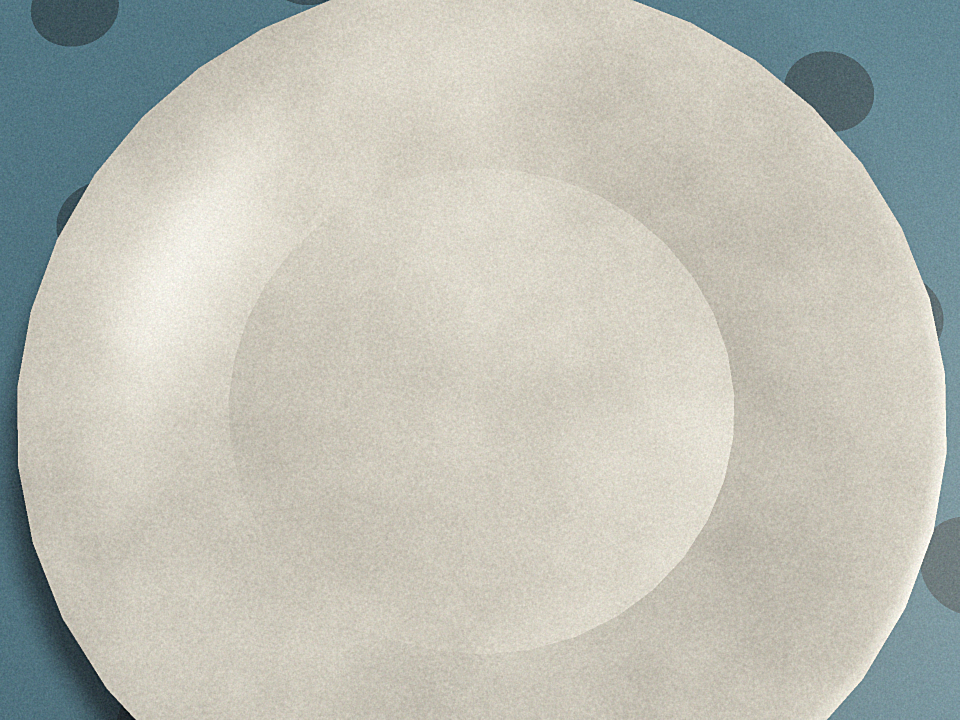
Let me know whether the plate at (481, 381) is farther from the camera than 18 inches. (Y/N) N
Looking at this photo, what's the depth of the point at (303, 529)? Around 11.9 inches
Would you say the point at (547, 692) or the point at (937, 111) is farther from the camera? The point at (937, 111)
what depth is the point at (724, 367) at Around 12.3 inches
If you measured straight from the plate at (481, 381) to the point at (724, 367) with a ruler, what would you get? Around 2.0 inches
